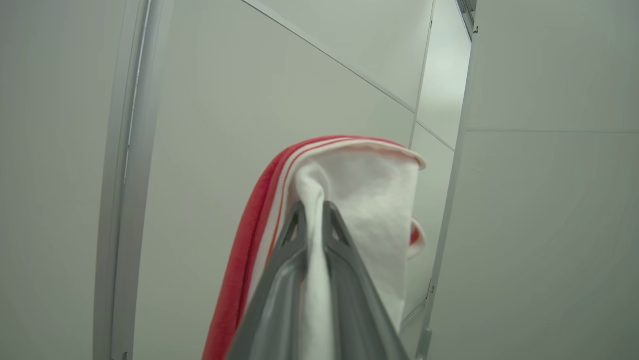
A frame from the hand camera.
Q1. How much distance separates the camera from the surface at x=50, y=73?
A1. 32.6 cm

